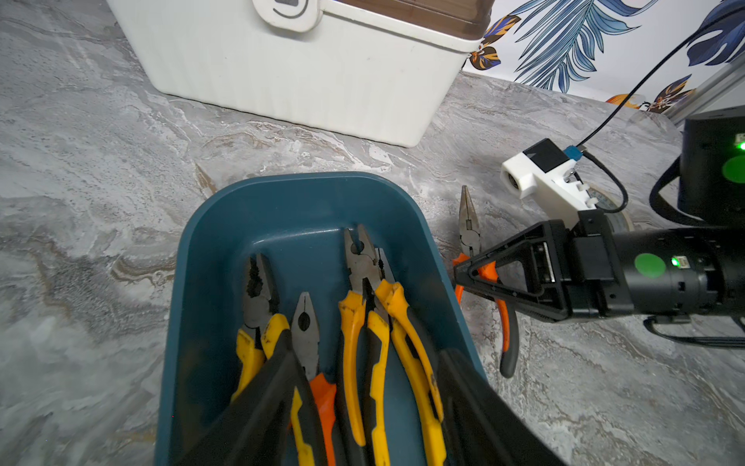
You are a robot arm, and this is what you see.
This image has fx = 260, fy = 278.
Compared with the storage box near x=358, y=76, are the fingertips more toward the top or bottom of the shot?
The fingertips are closer to the bottom edge than the storage box near x=358, y=76.
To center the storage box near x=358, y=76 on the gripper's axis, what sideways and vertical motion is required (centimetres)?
It's 0.8 centimetres to the left and 9.0 centimetres up.
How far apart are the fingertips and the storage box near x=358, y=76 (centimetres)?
It measures 23.4 centimetres.
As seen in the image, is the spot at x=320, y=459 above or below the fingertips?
In the image, the spot at x=320, y=459 is below the fingertips.
